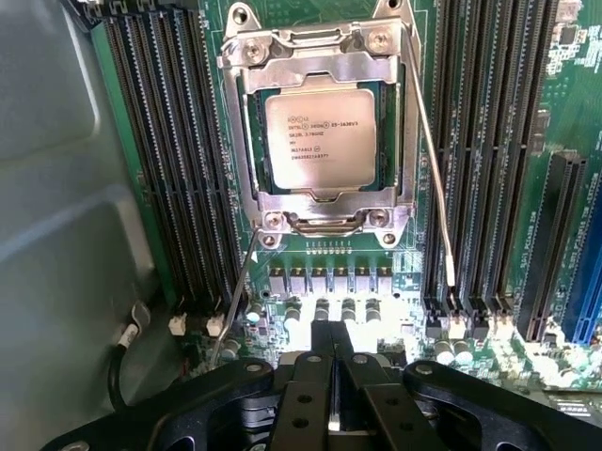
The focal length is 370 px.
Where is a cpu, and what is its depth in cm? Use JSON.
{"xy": [320, 131], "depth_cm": 14.6}
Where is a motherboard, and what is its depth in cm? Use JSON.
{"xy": [564, 104], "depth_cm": 13.8}
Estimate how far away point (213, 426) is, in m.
0.092
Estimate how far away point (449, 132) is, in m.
0.145
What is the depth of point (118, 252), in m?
0.172
